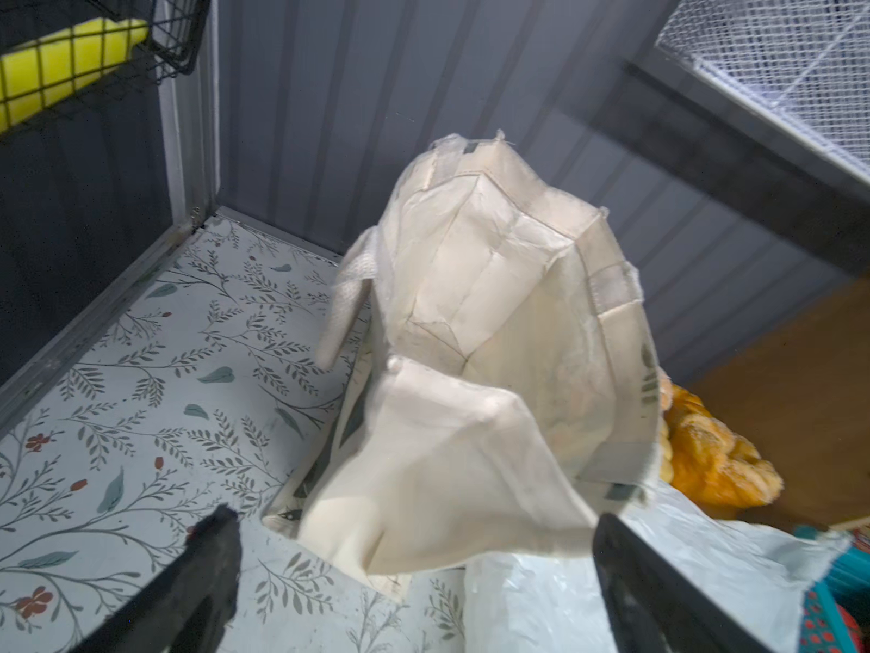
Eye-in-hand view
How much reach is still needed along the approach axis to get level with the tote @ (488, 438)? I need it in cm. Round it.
6cm
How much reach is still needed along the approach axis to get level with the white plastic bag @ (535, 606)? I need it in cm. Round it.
10cm
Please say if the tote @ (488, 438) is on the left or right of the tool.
right
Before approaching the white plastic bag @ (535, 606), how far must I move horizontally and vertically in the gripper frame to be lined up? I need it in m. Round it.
0.09m right, 0.21m down
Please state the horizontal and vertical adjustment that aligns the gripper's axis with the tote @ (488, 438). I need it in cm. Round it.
3cm right, 3cm down
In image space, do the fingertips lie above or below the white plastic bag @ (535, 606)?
above
